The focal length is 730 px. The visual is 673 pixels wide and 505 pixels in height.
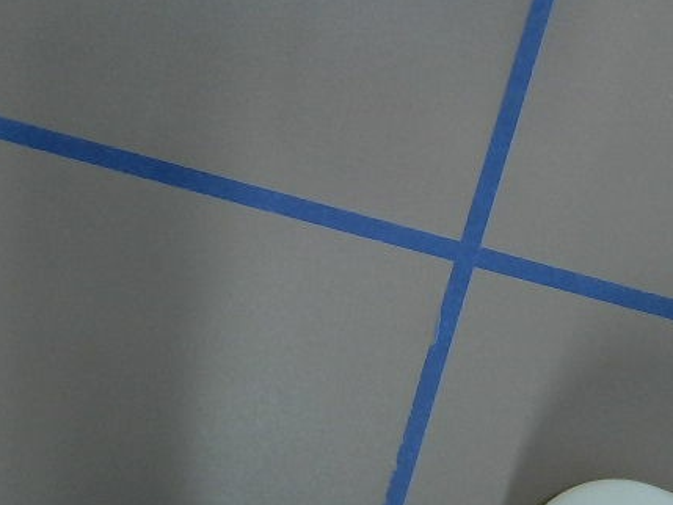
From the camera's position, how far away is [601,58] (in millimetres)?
337

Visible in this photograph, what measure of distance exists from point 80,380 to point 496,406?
198 mm

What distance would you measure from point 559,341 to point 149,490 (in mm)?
209

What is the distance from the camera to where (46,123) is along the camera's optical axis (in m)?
0.326

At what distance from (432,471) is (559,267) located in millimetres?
117

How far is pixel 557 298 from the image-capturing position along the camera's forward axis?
0.352 meters

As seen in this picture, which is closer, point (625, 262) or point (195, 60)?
point (195, 60)

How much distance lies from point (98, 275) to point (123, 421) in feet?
0.230

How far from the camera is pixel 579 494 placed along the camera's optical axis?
0.349m

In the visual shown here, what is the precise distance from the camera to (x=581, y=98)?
339 millimetres

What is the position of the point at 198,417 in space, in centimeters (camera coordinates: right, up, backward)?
(-6.5, -7.8, -34.9)

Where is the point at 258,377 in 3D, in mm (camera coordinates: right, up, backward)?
(-37, -59, -348)

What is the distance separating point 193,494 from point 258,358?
73 millimetres

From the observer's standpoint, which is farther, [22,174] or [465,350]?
[465,350]

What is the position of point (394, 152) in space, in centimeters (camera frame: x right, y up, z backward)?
(2.7, 4.7, -33.7)

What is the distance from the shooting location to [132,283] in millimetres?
338

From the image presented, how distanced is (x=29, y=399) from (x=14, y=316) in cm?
4.0

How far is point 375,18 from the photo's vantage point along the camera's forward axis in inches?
12.90

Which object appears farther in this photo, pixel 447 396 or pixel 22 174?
pixel 447 396

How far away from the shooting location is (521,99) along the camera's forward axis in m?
0.337

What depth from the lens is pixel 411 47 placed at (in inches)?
13.01
